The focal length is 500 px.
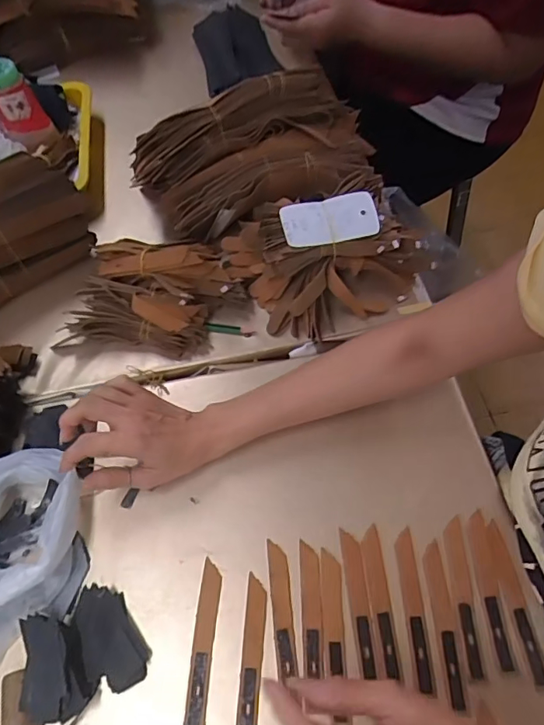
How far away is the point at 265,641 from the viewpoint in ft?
1.355

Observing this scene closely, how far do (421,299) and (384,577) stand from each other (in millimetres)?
303

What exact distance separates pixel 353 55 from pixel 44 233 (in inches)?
23.70

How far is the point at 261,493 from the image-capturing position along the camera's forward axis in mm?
473

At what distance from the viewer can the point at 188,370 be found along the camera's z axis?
549mm

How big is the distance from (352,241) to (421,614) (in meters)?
0.367

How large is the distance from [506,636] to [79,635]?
0.352 metres

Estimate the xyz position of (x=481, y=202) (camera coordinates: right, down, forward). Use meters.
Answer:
(0.601, -0.460, 1.428)

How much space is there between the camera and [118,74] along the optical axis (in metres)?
0.966

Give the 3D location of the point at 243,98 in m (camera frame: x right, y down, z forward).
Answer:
(-0.034, -0.316, 0.597)

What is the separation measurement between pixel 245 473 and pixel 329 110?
45.0cm

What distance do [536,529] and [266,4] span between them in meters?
0.936

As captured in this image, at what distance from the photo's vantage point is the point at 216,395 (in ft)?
1.739

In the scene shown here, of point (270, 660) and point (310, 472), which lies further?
point (310, 472)

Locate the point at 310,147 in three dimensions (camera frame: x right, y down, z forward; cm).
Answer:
(4.7, -26.3, 61.0)

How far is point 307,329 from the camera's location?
1.804ft

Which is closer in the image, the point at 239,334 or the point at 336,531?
the point at 336,531

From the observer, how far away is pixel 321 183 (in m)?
0.619

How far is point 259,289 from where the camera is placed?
570 mm

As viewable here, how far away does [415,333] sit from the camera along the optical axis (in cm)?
43.1
